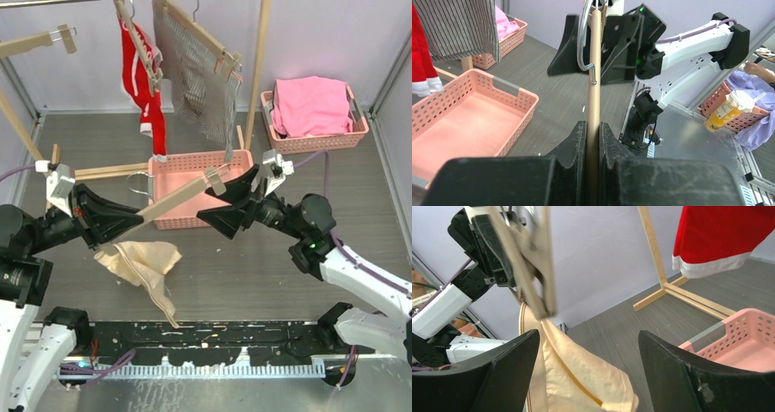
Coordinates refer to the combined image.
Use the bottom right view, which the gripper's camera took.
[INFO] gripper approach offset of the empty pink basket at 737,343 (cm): 11.9
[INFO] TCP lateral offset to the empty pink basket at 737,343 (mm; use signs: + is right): +322
